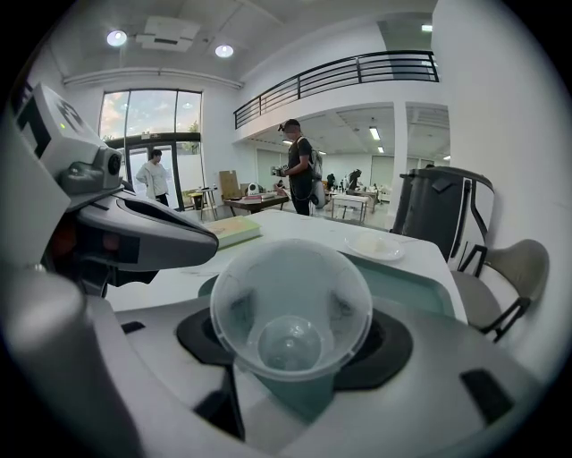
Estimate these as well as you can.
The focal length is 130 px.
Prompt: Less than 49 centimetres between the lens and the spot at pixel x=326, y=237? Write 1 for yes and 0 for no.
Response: 1

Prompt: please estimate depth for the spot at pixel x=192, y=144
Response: 383 centimetres

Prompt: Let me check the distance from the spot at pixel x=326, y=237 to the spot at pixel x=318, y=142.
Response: 609 centimetres

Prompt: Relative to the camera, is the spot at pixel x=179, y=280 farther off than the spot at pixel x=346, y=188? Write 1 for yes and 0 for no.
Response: 0

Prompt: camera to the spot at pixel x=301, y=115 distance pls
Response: 267 centimetres

